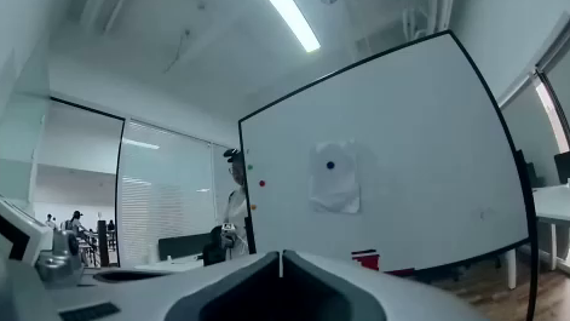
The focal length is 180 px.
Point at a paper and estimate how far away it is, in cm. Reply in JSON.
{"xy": [334, 190], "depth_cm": 72.1}
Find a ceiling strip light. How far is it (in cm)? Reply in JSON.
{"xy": [283, 0], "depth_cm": 135.5}
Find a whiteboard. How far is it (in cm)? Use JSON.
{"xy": [442, 199], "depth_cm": 49.8}
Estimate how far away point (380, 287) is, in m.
0.062
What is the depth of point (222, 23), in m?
2.143
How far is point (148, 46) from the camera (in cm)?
219.0
